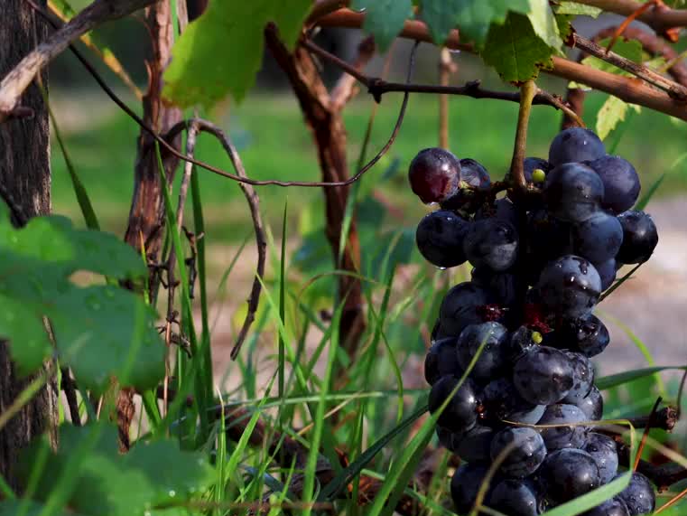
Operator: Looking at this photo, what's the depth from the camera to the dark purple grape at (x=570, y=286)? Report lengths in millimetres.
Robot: about 402 millimetres
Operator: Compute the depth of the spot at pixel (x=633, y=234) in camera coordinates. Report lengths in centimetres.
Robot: about 42.0 centimetres
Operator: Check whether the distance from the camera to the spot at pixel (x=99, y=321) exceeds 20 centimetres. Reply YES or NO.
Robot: YES
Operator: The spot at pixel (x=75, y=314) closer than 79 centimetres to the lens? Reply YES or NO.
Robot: YES
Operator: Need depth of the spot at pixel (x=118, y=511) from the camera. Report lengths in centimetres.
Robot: about 35.4 centimetres
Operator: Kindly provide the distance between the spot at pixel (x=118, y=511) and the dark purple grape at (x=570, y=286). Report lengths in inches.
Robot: about 4.8 inches
